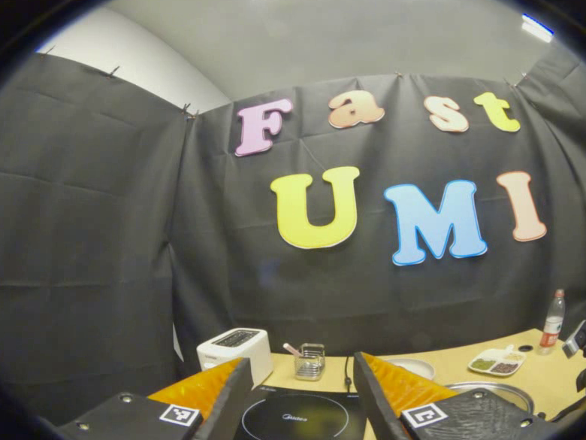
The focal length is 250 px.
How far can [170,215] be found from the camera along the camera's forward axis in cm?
107.1

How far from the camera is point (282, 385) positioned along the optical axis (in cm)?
54.1

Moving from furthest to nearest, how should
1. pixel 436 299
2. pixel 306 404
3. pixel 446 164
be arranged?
pixel 446 164, pixel 436 299, pixel 306 404

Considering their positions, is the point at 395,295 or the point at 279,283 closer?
the point at 395,295

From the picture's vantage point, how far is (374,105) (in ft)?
3.158

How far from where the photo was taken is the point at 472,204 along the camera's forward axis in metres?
0.725

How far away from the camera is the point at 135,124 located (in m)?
0.964

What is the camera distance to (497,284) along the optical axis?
0.615 m

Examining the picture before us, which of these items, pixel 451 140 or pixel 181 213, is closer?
pixel 451 140

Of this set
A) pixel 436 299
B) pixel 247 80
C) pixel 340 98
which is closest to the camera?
pixel 436 299

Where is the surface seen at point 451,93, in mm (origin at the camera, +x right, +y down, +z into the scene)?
(774, -749, 848)

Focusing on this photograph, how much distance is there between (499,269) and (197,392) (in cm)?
98.3

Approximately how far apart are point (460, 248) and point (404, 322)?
1.207 feet

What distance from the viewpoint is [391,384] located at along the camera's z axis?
0.087 meters

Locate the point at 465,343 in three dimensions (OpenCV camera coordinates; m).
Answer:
(0.632, 0.497, 0.598)

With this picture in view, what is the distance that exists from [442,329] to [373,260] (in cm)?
40.1

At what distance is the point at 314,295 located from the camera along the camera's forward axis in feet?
2.736

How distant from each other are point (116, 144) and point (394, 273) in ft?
4.398

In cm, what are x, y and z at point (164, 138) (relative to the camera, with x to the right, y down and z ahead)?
(-72.0, -53.3, 115.1)

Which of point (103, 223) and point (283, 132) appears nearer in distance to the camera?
point (103, 223)

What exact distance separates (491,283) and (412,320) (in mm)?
350

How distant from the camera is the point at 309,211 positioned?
3.005ft

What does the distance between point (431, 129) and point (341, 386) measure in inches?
44.38
